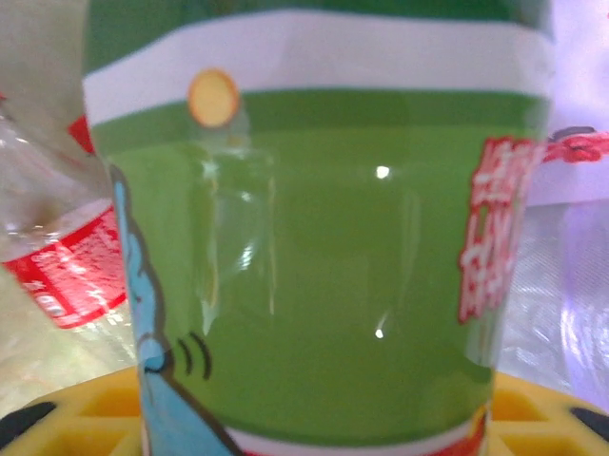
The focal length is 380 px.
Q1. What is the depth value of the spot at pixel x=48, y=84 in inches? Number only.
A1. 8.8

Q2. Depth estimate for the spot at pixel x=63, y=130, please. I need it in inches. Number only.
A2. 9.0

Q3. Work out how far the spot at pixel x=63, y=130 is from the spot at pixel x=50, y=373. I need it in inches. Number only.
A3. 5.9

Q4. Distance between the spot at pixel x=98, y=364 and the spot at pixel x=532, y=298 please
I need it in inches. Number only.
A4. 15.8

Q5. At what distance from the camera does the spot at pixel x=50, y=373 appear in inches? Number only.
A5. 8.8

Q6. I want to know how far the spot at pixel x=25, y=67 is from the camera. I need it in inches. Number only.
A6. 8.5

